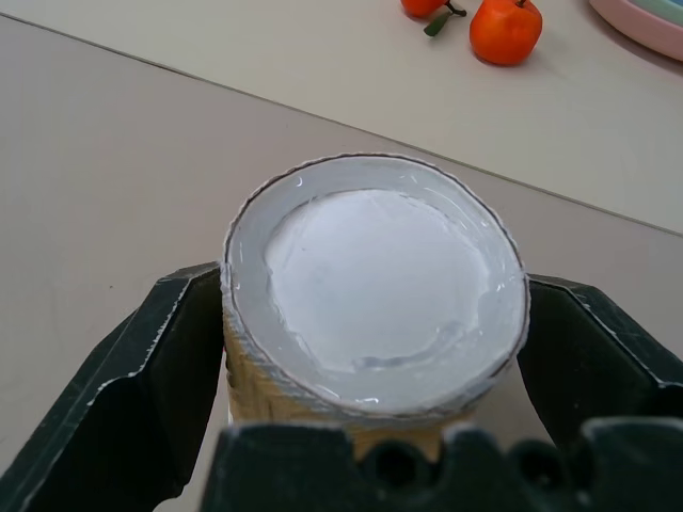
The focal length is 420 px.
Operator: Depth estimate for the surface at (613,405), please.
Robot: Approx. 64 mm
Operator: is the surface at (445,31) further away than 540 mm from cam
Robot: No
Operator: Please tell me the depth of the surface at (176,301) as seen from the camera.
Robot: Approx. 72 mm
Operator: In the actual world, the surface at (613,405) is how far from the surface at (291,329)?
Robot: Approx. 52 mm
